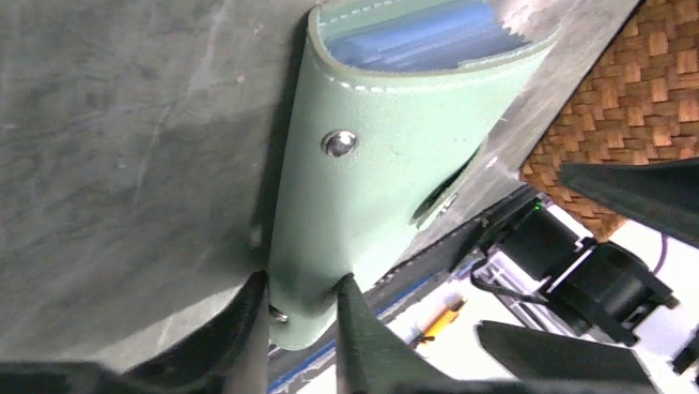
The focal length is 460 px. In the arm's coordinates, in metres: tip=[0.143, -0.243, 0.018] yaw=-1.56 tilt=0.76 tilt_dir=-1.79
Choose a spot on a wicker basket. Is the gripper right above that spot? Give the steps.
Wicker basket: pixel (681, 81)
Spot straight below the gripper: (278, 254)
Offset right in the picture ≈ 0.231 m
Offset up in the picture ≈ -0.031 m (measured in the arm's xy plane; from this camera angle, the point appears above the landing spot)
Picture right, in the arm's axes = (cos(yaw), sin(yaw)) = (cos(-1.56), sin(-1.56)) = (0.011, -1.000)
Picture up, in the arm's axes = (-sin(yaw), cos(yaw)) = (1.000, 0.011)
Move = offset right · picture right + offset up · picture up = 0.231 · (0.011, -1.000) + (-0.031) · (1.000, 0.011) = (-0.028, -0.231) m
New position = tip + move = (0.143, -0.243) + (-0.028, -0.231) = (0.115, -0.474) m
Length of the move = √((-0.028)² + (-0.231)²) = 0.233 m
Lined up (within 0.02 m)? 0.233 ≥ 0.02, so no
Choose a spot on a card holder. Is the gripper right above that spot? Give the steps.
Card holder: pixel (375, 127)
Spot straight below the gripper: (278, 254)
Offset right in the picture ≈ 0.013 m
Offset up in the picture ≈ 0.072 m
Picture right, in the arm's axes = (cos(yaw), sin(yaw)) = (cos(-1.56), sin(-1.56)) = (0.011, -1.000)
Picture up, in the arm's axes = (-sin(yaw), cos(yaw)) = (1.000, 0.011)
Move = offset right · picture right + offset up · picture up = 0.013 · (0.011, -1.000) + 0.072 · (1.000, 0.011) = (0.072, -0.012) m
New position = tip + move = (0.143, -0.243) + (0.072, -0.012) = (0.215, -0.255) m
Length of the move = √(0.072² + (-0.012)²) = 0.073 m
Lined up (within 0.02 m)? 0.073 ≥ 0.02, so no
